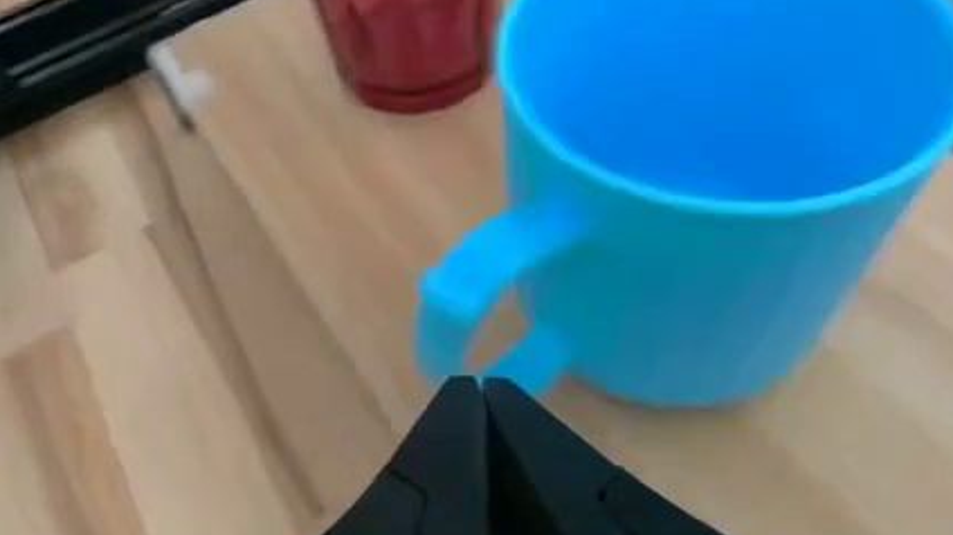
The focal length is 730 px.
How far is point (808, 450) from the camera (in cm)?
18.6
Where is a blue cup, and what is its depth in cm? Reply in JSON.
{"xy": [745, 61], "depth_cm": 17.7}
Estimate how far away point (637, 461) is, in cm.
18.9
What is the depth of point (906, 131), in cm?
14.2
